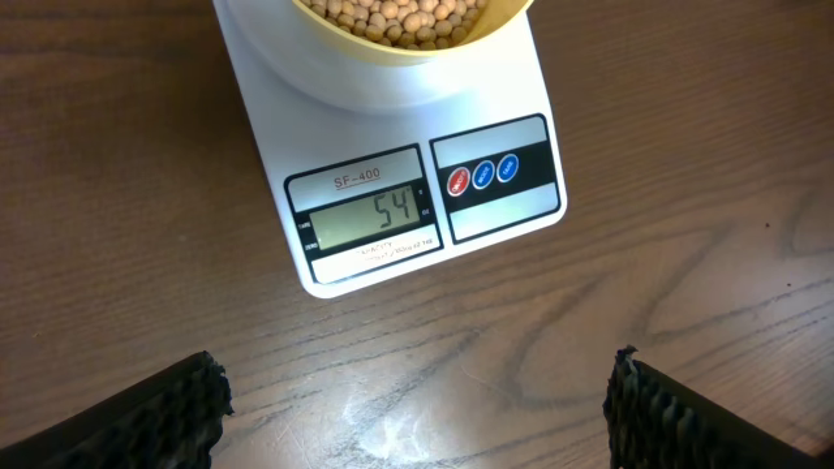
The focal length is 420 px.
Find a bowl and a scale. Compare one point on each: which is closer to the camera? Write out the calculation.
Bowl: pixel (404, 24), depth ≈ 17.6 cm
Scale: pixel (392, 130), depth ≈ 20.6 cm
Depths: 17.6 < 20.6
Closer: bowl
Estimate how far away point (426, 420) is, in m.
0.24
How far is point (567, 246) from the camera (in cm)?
25.8
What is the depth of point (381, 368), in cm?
22.9
